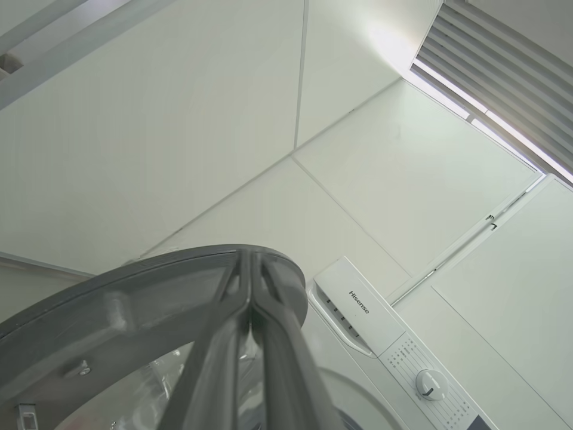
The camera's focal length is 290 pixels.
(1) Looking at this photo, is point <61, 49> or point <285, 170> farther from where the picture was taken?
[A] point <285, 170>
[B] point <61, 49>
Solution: [A] point <285, 170>
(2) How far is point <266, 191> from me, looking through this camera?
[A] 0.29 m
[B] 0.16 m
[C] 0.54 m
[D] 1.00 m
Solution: [D] 1.00 m
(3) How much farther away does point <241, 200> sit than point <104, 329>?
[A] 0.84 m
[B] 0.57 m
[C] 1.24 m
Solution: [A] 0.84 m
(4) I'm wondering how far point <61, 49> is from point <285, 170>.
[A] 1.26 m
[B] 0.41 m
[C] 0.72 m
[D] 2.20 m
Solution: [C] 0.72 m
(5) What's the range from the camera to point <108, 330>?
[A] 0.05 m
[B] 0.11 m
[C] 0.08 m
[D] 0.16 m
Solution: [D] 0.16 m
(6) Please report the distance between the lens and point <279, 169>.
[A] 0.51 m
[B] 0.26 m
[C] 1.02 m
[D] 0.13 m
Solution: [C] 1.02 m
